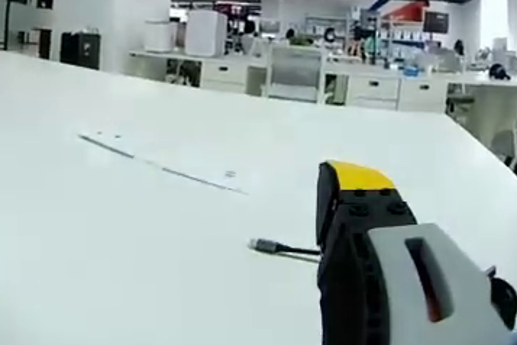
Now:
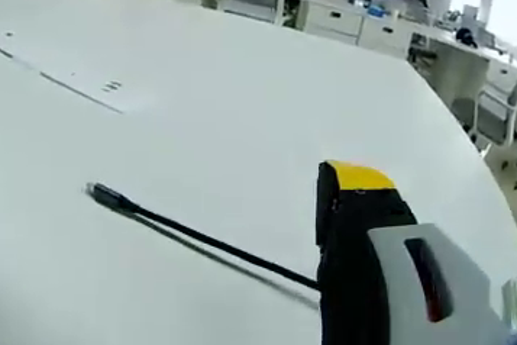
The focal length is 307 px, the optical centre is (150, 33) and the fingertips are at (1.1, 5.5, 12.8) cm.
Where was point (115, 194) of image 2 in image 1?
[273, 243]
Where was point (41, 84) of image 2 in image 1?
[159, 177]
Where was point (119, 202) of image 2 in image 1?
[276, 247]
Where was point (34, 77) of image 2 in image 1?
[153, 171]
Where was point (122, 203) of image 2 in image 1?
[278, 248]
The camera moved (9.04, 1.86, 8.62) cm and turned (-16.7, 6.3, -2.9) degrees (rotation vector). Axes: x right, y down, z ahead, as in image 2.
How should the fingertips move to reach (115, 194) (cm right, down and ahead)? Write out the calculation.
Match in image 1: (273, 243)
Lens distortion: too large to triangulate
Estimated depth ≈ 16.2 cm
Right of the camera ≈ -2.1 cm
Down from the camera ≈ 9.5 cm
Offset = (right, down, depth) − fingertips = (-2.1, 9.5, 16.2) − (1.1, 5.5, 12.8) = (-3.2, 4.0, 3.4) cm
Is that point where the fingertips would close? no
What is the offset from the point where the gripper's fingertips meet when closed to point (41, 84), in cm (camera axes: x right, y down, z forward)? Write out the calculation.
Match in image 1: (159, 177)
Lens distortion: too large to triangulate
Estimated depth ≈ 30.1 cm
Right of the camera ≈ -11.4 cm
Down from the camera ≈ 5.3 cm
Offset = (right, down, depth) − fingertips = (-11.4, 5.3, 30.1) − (1.1, 5.5, 12.8) = (-12.5, -0.2, 17.3) cm
Is that point where the fingertips would close? no
